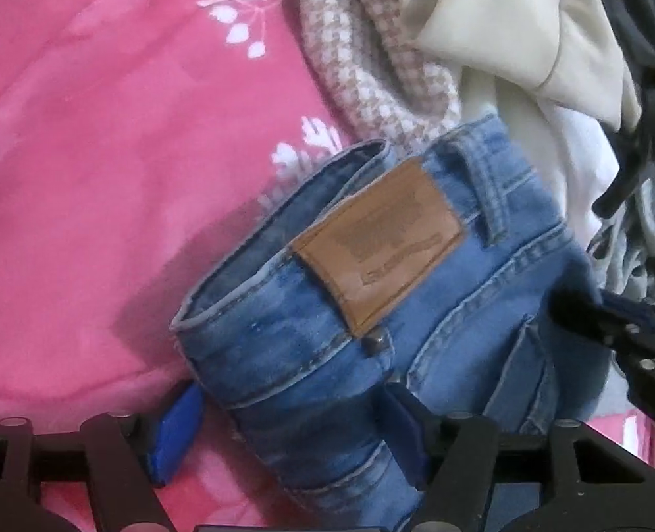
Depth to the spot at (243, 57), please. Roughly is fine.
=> 0.25 m
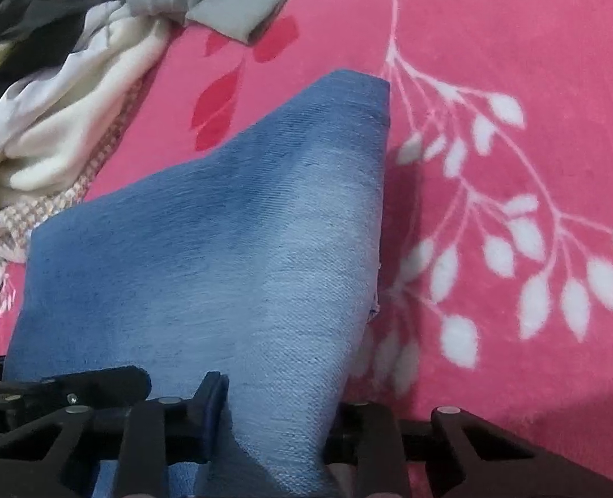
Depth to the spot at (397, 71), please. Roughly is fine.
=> 0.21 m
